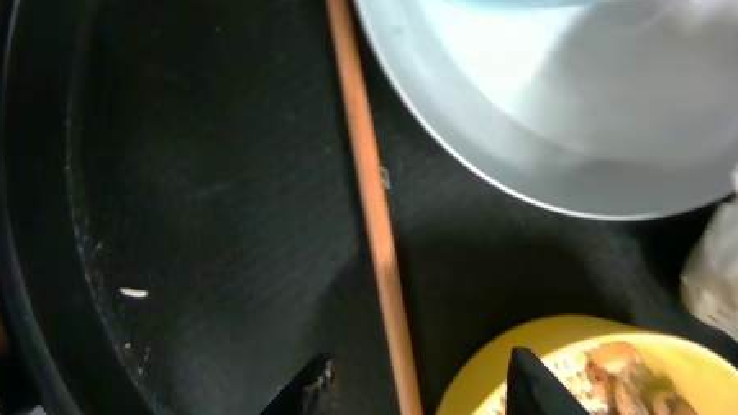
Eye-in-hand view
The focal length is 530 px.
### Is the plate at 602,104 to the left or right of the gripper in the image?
right

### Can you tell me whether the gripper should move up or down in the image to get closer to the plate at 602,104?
up

